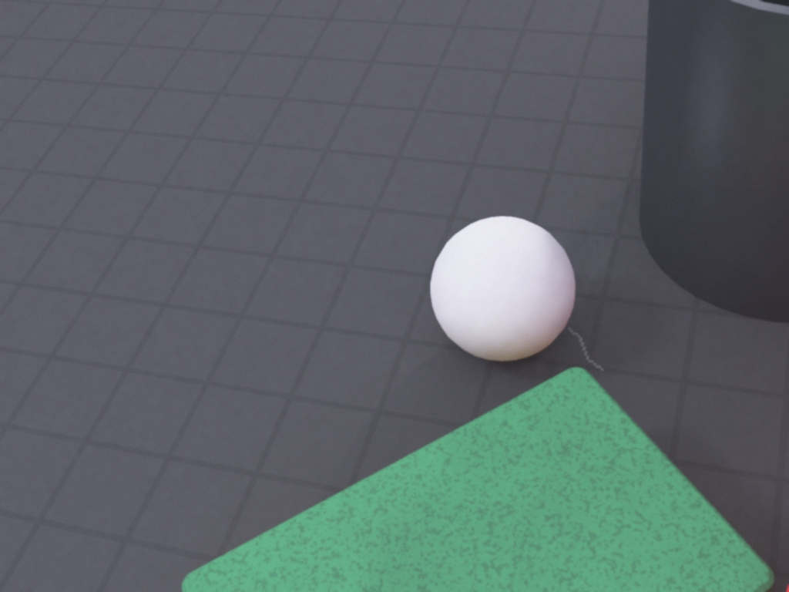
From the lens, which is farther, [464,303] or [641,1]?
[641,1]

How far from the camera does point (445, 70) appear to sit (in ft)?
1.347

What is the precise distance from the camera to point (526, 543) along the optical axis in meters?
0.236

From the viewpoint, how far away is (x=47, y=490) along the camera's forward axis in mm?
301

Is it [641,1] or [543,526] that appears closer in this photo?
[543,526]

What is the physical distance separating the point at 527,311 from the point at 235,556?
9.8 centimetres

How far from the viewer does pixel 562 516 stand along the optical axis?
0.784ft

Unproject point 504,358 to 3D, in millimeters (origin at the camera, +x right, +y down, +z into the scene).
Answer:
(30, 17, 297)

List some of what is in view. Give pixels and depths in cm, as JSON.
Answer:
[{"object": "ball", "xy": [502, 288], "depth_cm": 28.3}]

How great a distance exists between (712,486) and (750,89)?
0.098 metres

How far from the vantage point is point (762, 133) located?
0.265m

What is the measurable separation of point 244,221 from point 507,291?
0.387 feet

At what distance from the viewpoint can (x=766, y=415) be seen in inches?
11.32

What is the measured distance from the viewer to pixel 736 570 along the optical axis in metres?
0.225

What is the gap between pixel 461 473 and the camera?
0.820 feet

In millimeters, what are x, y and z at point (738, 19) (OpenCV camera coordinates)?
(78, -63, 248)

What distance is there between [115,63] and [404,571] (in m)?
0.283
